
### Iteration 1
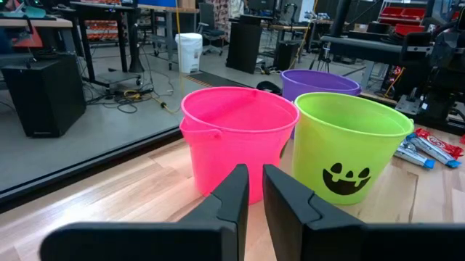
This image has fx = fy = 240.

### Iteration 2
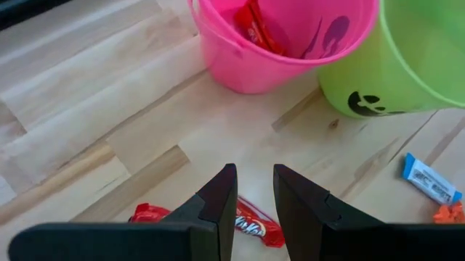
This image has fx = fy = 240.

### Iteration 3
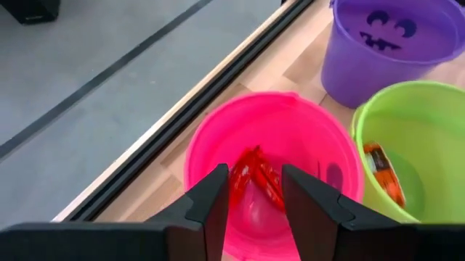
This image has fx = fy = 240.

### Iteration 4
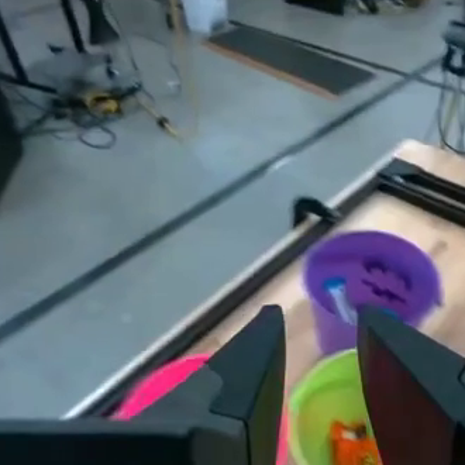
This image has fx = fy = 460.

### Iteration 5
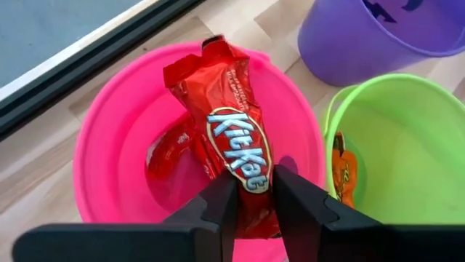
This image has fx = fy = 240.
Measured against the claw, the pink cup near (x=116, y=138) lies left.
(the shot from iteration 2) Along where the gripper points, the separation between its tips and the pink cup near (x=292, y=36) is 19.8 centimetres.
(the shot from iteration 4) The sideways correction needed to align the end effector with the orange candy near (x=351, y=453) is 5.7 centimetres to the right.
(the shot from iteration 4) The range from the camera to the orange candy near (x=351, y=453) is 43.5 centimetres.
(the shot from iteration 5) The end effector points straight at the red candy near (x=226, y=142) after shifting 1.3 centimetres to the left and 2.0 centimetres up.
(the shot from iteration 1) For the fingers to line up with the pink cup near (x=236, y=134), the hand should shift 0.9 centimetres to the left.
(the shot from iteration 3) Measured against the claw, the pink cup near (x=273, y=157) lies right.
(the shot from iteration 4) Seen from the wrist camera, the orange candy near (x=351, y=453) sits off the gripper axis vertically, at 28.0 centimetres down.
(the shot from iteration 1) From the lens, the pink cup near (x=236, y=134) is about 23.0 centimetres away.
